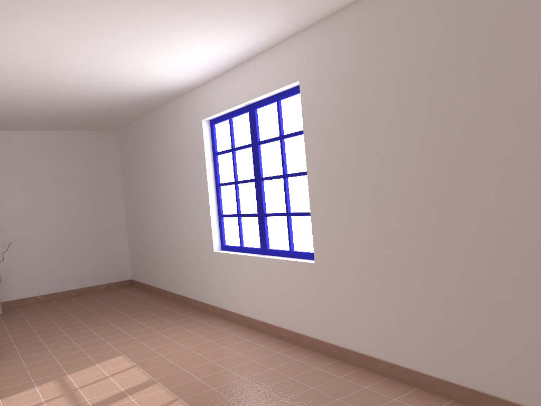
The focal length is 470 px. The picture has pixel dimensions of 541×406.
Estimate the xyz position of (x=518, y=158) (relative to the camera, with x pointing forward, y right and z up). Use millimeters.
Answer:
(2306, 1221, 220)

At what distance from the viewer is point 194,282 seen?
558 cm

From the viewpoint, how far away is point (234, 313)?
4.80m

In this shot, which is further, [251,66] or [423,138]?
[251,66]

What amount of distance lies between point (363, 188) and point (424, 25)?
1.08 m

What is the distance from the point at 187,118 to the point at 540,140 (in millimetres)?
3927

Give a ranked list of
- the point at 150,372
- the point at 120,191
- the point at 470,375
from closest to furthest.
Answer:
1. the point at 470,375
2. the point at 150,372
3. the point at 120,191

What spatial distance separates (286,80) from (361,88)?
842 mm

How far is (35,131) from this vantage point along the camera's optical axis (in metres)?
6.87

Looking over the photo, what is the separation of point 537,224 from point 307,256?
1.95m

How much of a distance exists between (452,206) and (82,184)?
603 cm

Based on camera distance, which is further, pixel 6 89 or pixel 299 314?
pixel 6 89

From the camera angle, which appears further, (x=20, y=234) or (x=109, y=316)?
(x=20, y=234)

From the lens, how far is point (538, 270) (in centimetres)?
227

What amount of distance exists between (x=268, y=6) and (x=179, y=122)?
273cm

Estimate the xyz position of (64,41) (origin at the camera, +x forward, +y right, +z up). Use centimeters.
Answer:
(336, -147, 116)

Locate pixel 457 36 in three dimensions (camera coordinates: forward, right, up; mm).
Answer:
(2519, 1007, 896)

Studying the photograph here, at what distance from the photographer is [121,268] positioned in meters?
7.50

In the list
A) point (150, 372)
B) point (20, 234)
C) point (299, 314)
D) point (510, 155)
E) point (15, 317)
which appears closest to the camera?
point (510, 155)

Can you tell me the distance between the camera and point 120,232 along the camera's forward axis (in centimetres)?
751

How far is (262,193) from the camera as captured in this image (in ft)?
14.4

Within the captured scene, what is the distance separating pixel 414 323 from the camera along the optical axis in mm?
2922

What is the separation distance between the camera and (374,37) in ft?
9.83
